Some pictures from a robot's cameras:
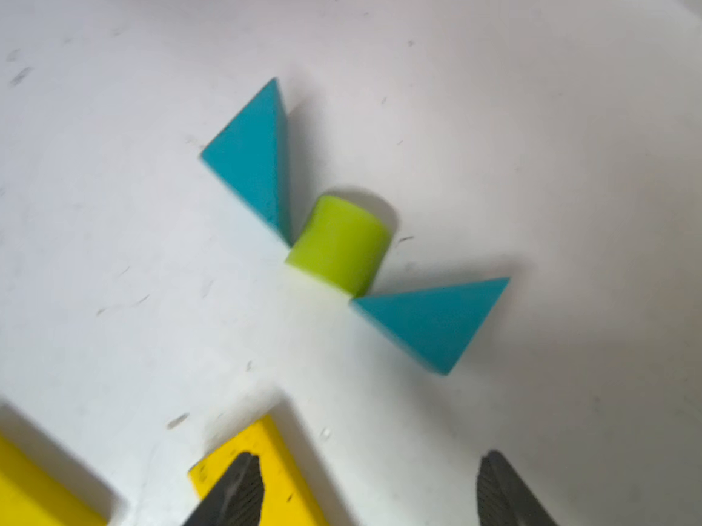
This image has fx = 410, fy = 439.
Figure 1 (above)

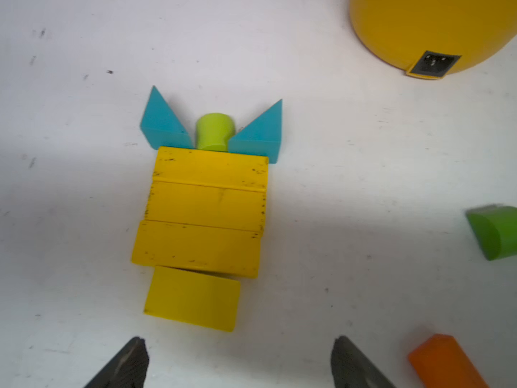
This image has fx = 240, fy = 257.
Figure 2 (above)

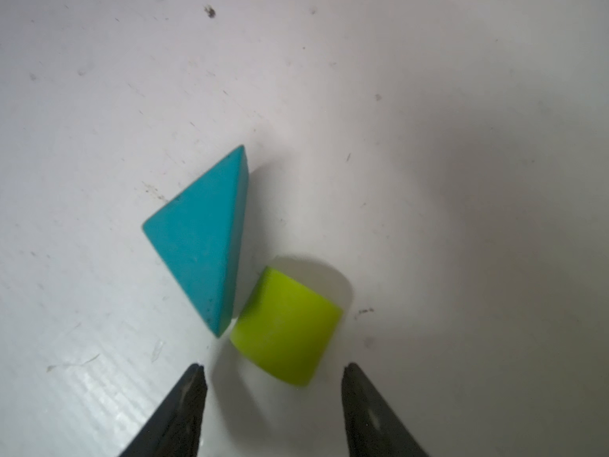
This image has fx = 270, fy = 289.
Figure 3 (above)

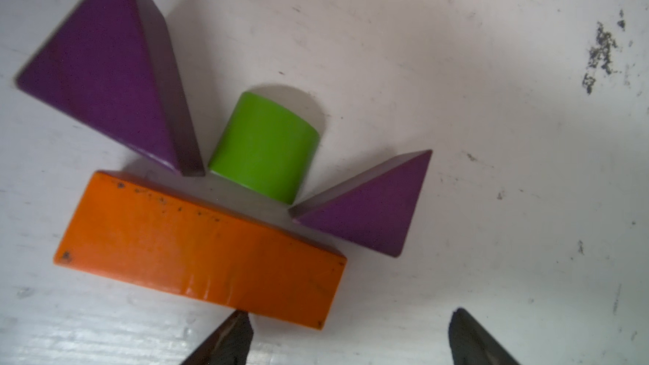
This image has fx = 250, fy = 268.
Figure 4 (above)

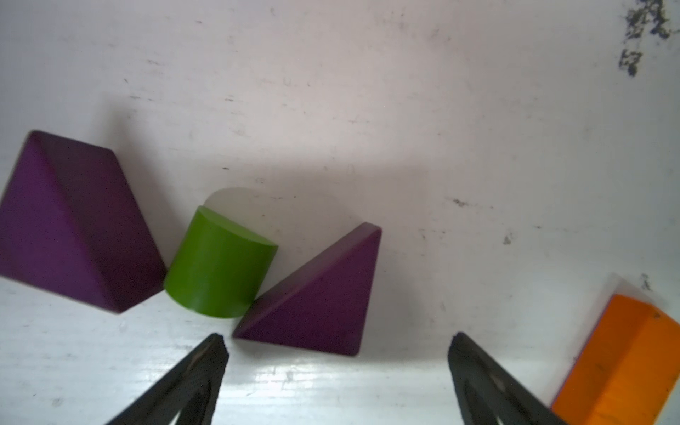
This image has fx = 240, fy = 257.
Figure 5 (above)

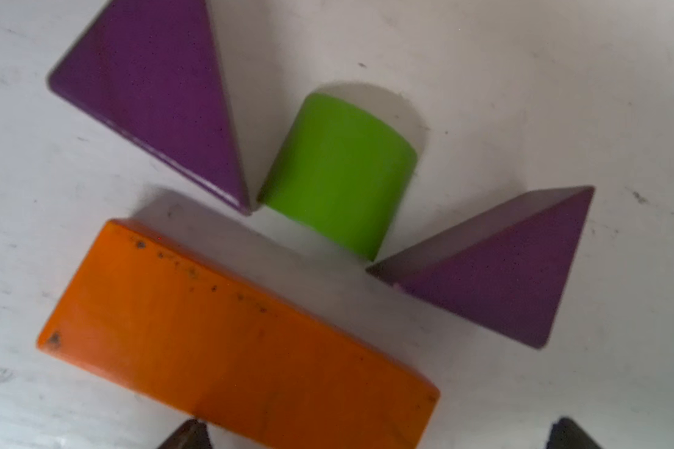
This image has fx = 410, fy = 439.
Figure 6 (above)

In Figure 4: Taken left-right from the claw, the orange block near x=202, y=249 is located 52 millimeters to the left.
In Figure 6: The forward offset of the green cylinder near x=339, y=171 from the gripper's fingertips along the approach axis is 30 millimeters.
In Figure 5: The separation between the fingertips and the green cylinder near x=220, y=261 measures 55 millimeters.
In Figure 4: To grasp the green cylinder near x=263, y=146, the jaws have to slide left.
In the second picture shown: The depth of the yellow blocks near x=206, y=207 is 181 millimeters.
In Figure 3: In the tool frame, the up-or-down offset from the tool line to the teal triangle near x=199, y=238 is 48 millimeters up.
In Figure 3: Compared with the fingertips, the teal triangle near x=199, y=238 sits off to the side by 23 millimeters to the left.
